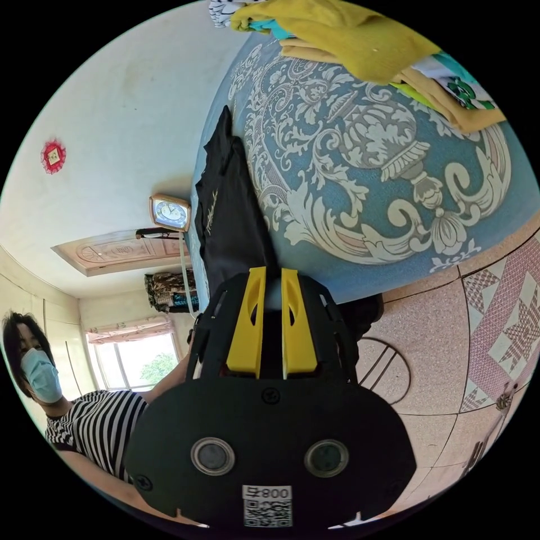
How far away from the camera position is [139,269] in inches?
79.35

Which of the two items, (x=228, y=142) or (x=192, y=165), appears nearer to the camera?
(x=228, y=142)

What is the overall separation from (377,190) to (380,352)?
2.529 ft

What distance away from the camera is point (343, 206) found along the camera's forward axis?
11.9cm

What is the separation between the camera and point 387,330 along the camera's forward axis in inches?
21.67

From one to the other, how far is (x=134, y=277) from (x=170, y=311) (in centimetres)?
94.8

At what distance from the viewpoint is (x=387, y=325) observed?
1.799ft

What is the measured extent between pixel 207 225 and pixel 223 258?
273 mm

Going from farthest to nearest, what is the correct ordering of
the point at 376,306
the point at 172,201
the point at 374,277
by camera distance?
the point at 172,201 → the point at 376,306 → the point at 374,277

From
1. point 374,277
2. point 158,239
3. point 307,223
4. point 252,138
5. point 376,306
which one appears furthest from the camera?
point 158,239

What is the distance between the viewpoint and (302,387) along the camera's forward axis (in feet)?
0.153

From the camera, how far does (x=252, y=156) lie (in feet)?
0.823

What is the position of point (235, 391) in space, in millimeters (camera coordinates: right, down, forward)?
(-12, 41, 45)

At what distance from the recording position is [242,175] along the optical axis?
276 mm

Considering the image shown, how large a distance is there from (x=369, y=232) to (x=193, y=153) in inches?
46.27

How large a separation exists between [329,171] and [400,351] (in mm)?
755

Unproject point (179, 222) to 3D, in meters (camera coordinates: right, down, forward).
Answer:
(-0.856, -0.478, 1.277)

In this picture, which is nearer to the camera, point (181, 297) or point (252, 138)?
point (252, 138)

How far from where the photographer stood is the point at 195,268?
3.934ft

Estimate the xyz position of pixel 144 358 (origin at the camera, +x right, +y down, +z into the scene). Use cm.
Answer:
(-279.7, 185.9, 247.2)

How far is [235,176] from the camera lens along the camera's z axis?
0.307m

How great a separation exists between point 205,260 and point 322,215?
68.9cm

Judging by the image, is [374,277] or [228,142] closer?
[374,277]
